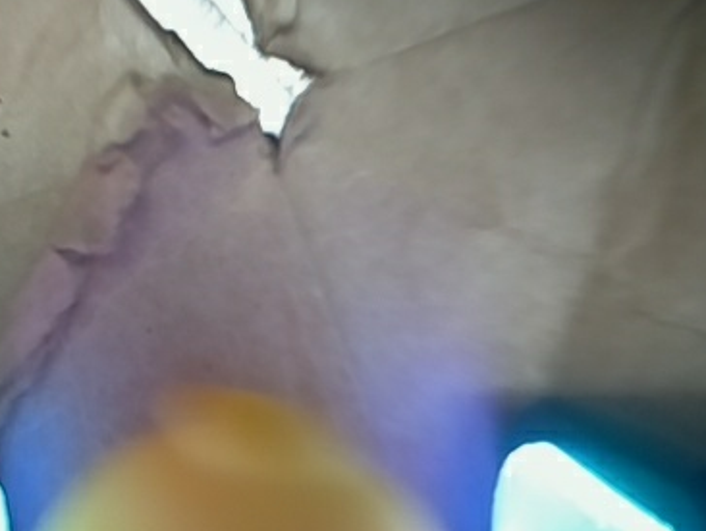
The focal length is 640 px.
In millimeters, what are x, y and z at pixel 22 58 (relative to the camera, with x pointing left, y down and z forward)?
(36, -23, 65)

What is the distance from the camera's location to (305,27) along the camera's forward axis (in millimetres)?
70

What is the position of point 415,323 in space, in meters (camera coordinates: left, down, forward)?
(-0.007, 0.007, 0.076)

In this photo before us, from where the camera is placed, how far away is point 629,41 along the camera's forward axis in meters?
0.080

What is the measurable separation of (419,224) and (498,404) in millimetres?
23

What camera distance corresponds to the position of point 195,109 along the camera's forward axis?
69mm

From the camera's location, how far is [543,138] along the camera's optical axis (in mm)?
79

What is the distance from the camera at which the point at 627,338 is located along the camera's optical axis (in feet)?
0.271

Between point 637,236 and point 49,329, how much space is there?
70 mm

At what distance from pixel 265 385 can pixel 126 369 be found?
0.64 inches

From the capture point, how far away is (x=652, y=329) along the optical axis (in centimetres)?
8.3

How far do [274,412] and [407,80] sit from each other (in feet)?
0.135

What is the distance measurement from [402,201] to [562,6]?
0.030 meters

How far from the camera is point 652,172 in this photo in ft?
0.266

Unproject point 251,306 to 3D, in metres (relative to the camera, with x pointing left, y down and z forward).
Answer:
(0.011, 0.005, 0.073)

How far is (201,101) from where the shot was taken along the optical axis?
2.70 inches

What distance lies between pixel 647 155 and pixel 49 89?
0.070 metres

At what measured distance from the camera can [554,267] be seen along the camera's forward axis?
80mm
